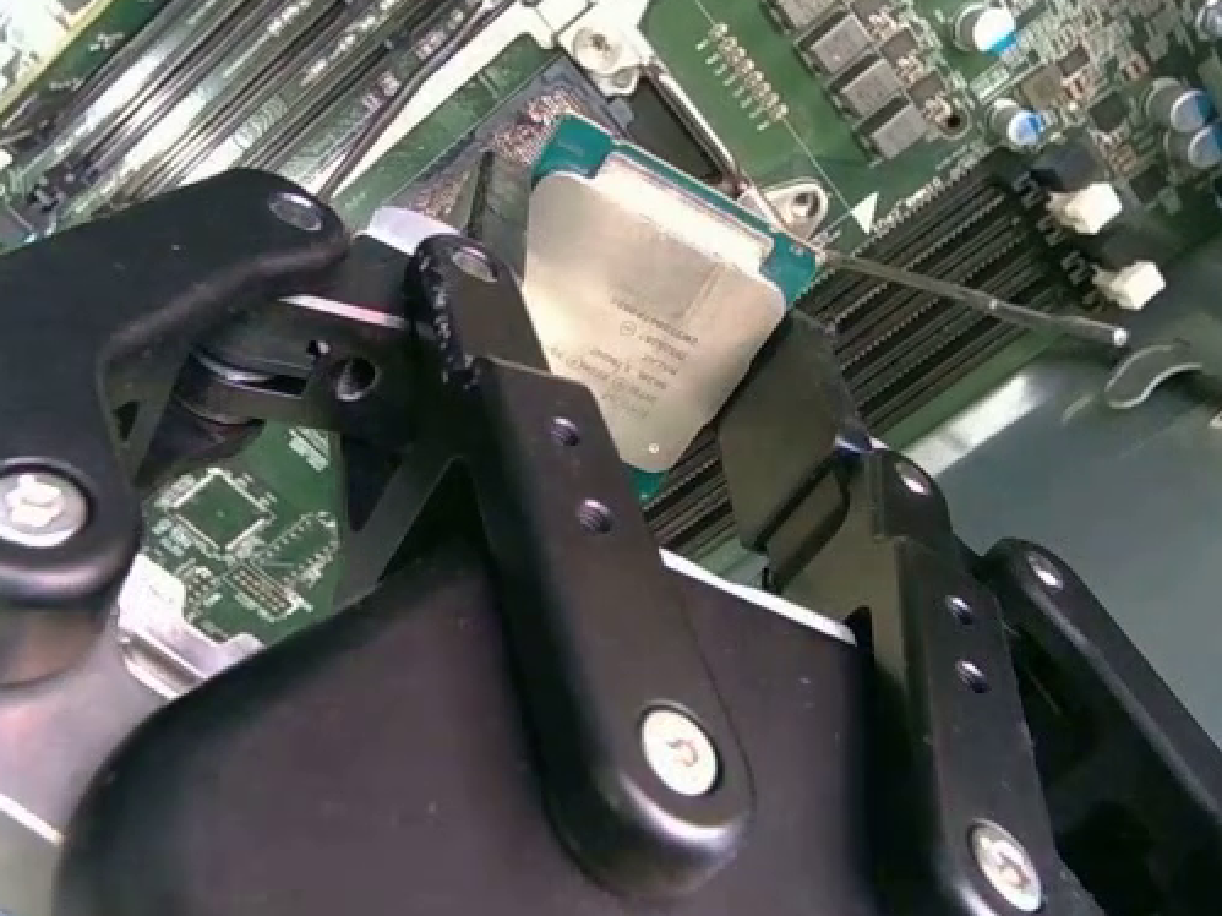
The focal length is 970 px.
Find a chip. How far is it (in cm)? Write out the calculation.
Location: (838, 47)
Edge pixels: (814, 67), (863, 27)
Span in pixels = sqrt((863 - 814)**2 + (67 - 27)**2) = 63 px
Real span ~ 1.1 cm
Distance from the camera = focal length * real span / span in pixels = 970 * 1.1 / 63 = 16.9 cm
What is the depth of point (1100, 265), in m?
0.189
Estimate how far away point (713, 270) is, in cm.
14.0
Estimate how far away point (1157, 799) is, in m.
0.091
